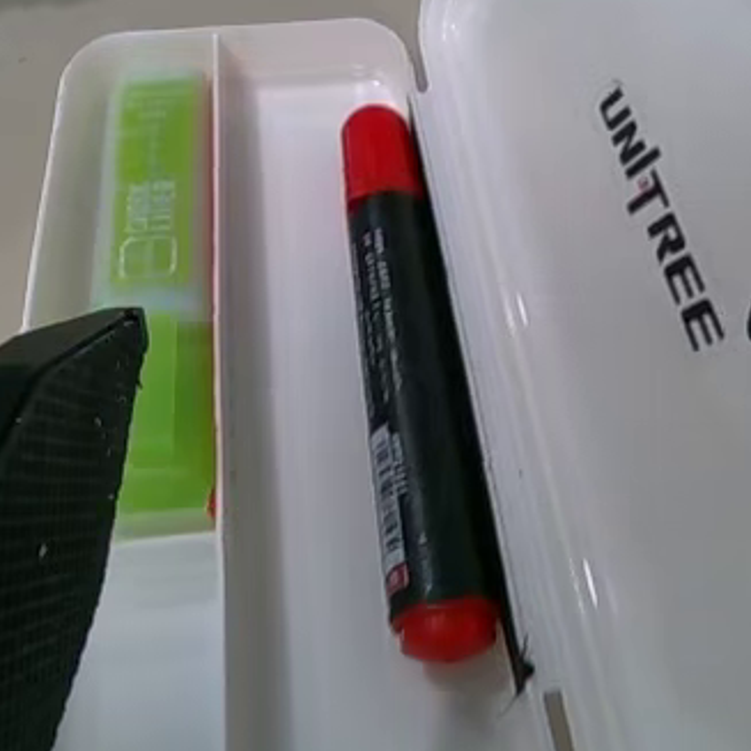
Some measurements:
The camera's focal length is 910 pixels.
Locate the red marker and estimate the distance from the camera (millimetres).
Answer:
(x=405, y=396), 170 mm
